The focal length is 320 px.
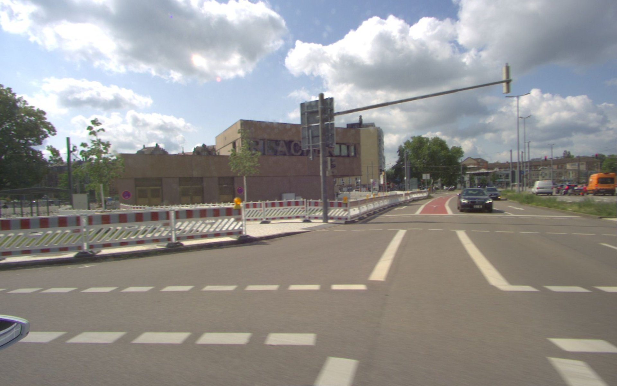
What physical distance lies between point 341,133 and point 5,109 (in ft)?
180

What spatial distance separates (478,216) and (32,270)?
17654 mm

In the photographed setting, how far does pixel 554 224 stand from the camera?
12.2 metres

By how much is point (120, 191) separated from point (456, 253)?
2290 centimetres

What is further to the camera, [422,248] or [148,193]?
[148,193]

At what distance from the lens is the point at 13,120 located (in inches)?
2111

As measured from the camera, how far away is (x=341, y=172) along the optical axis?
32.0 meters

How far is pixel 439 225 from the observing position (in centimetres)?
1244

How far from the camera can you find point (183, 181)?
24.9m

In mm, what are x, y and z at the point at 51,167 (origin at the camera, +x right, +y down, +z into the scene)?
(-47696, -5567, 58554)

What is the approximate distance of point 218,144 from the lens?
112ft

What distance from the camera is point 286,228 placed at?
1279 cm

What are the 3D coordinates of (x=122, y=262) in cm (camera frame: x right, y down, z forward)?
(-454, 148, 768)

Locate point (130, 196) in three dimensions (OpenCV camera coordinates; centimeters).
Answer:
(-1289, -20, 2288)

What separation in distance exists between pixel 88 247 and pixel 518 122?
44.9 metres

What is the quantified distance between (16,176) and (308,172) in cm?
5224

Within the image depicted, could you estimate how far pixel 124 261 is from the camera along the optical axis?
25.3 feet

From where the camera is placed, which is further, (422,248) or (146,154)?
(146,154)

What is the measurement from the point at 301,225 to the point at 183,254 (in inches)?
249

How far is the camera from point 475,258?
6566mm

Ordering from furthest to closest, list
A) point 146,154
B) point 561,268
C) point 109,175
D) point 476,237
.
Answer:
point 146,154 → point 109,175 → point 476,237 → point 561,268

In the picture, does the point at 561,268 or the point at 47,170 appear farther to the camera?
the point at 47,170

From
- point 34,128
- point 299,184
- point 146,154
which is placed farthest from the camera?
point 34,128
